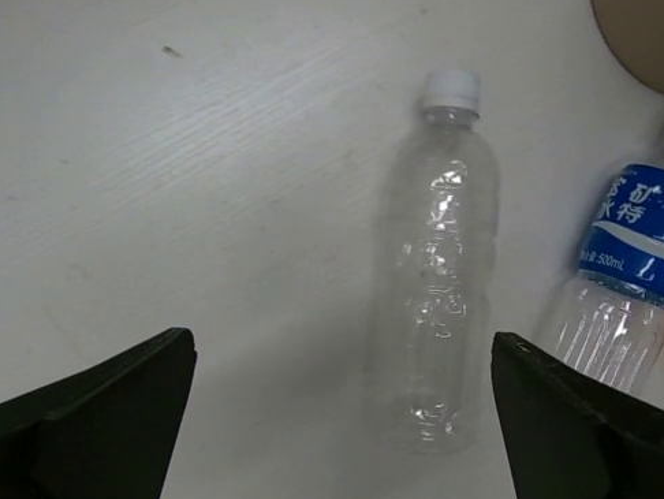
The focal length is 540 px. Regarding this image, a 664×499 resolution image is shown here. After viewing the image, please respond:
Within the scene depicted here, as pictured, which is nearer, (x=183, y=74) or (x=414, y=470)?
(x=183, y=74)

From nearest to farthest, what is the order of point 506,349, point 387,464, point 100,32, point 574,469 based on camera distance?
point 574,469 < point 506,349 < point 100,32 < point 387,464

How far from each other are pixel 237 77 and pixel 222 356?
16.6 centimetres

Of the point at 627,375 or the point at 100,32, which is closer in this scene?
the point at 100,32

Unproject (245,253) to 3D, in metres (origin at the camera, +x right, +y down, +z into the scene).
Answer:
(-0.052, 0.003, 0.326)

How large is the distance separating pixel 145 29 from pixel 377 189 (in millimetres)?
160

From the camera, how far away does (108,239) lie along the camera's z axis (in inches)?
12.65

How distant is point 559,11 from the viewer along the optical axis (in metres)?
0.33

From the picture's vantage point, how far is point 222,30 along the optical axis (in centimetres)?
31.6

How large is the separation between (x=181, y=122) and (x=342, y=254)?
121mm

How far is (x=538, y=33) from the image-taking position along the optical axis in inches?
12.84

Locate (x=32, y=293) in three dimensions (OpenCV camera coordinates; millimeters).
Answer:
(-176, 26, 321)

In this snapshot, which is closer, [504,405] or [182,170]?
[504,405]

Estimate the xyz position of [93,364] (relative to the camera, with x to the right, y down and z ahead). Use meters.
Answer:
(-0.144, 0.070, 0.326)

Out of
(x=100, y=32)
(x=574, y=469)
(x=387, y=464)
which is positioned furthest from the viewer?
(x=387, y=464)

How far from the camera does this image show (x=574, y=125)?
332 millimetres

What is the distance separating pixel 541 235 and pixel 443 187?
7.1cm

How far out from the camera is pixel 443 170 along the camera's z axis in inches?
12.94

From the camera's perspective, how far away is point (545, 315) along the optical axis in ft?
1.11

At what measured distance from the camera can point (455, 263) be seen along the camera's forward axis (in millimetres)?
334

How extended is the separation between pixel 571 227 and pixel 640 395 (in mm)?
127

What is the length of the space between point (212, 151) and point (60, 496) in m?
0.26

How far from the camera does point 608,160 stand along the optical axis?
1.098 feet
